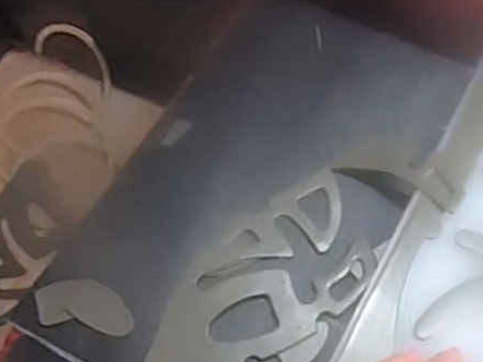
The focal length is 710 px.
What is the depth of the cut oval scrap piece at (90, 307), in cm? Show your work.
Edge pixels: (33, 297), (131, 312)
True span ≈ 6.8 cm
Span in the image = √((131 − 33)² + (312 − 297)²) = 99 px
Depth = focal length × true span / span in the image = 710 × 6.8 / 99 = 48.8 cm
